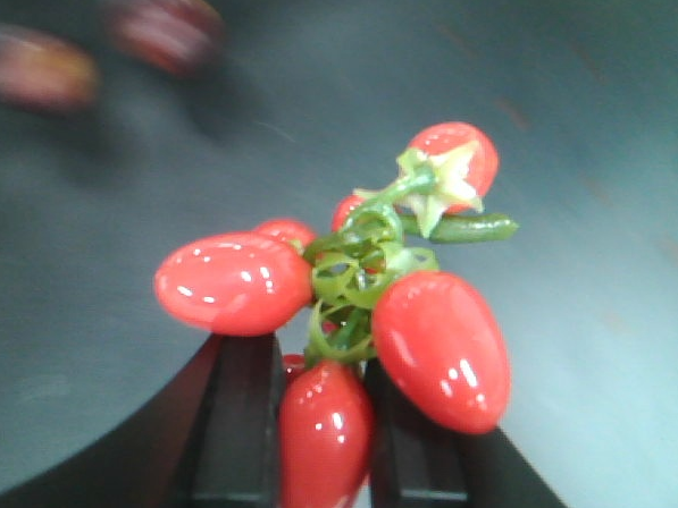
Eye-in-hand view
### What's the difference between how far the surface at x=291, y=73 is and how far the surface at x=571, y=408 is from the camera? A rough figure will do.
12 centimetres

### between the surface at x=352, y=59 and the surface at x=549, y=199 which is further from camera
The surface at x=352, y=59

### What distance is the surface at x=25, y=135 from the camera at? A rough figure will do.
45 centimetres

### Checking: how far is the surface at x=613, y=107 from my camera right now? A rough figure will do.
42 centimetres

